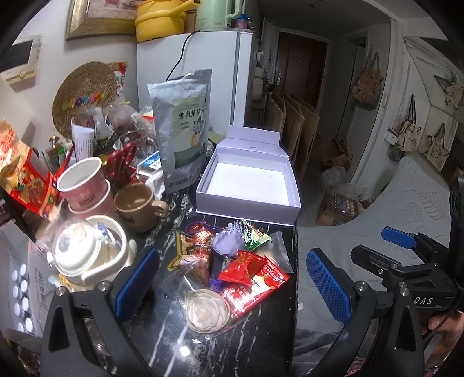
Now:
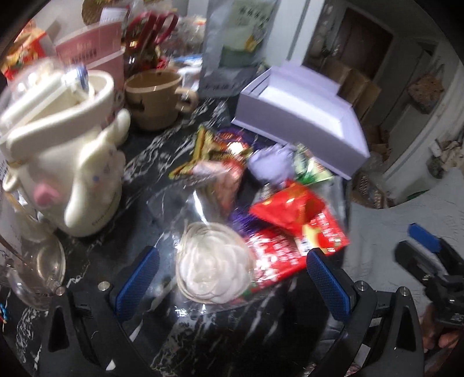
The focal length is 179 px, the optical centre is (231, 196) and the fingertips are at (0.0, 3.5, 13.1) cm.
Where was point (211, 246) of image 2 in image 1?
[202, 301]
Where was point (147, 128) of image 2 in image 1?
[139, 231]
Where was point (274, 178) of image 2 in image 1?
[230, 252]
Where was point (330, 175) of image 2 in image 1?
[269, 236]
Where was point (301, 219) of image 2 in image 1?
[247, 275]
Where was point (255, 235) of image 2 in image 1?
[226, 289]
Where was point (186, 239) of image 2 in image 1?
[187, 301]
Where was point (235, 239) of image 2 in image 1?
[214, 295]
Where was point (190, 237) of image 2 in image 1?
[189, 299]
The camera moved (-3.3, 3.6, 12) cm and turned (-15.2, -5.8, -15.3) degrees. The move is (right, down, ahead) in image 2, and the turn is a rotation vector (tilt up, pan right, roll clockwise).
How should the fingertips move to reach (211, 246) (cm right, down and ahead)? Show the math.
Same point in image 1: (202, 301)
Lens distortion: too large to triangulate
Estimated depth ≈ 14.3 cm
Right of the camera ≈ -1.6 cm
Down from the camera ≈ 4.2 cm
From the fingertips = (right, down, depth) - fingertips = (-1.6, 4.2, 14.3) - (0.0, 3.5, 13.1) = (-1.6, 0.7, 1.2) cm
Would the fingertips close on that exact spot? maybe
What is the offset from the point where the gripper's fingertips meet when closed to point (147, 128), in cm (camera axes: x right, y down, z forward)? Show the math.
Same point in image 1: (139, 231)
Lens distortion: too large to triangulate
Estimated depth ≈ 22.9 cm
Right of the camera ≈ -12.4 cm
Down from the camera ≈ -10.0 cm
From the fingertips = (right, down, depth) - fingertips = (-12.4, -10.0, 22.9) - (0.0, 3.5, 13.1) = (-12.4, -13.5, 9.8) cm
Would the fingertips close on that exact spot? no
